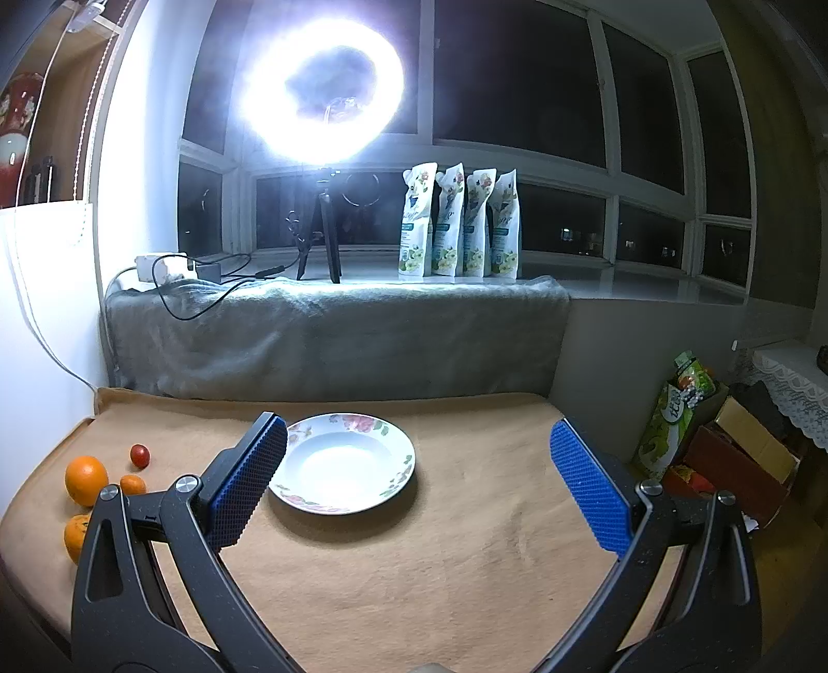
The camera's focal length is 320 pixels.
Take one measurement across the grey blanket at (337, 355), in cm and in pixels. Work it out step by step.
True size ≈ 17.0 cm
Opposite edges: (337, 286), (338, 401)
Size in pixels = √((338 - 337)² + (401 - 286)²) = 115 px
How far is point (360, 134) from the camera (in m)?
0.45
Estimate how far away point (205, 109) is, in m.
0.69
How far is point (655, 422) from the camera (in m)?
0.57
